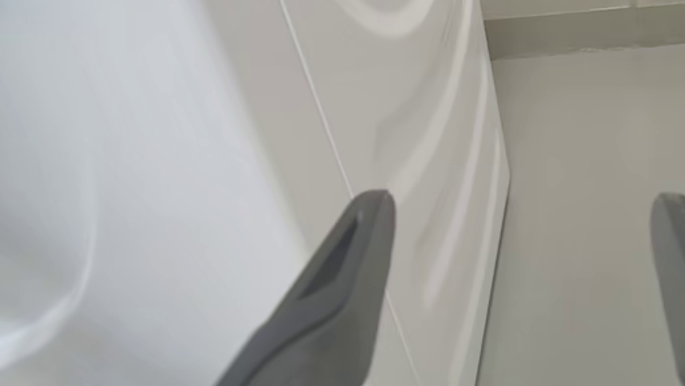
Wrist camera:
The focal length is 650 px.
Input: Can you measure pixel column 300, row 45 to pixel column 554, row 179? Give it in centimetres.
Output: 51.6 centimetres
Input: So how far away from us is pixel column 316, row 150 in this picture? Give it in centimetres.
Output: 29.7 centimetres
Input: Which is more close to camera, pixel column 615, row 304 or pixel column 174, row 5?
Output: Pixel column 174, row 5
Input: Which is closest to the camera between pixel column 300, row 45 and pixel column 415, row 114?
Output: Pixel column 300, row 45
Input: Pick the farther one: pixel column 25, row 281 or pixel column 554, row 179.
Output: Pixel column 554, row 179
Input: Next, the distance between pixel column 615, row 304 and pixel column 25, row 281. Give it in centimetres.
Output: 45.2 centimetres
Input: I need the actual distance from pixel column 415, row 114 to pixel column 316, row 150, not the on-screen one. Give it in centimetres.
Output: 14.1 centimetres
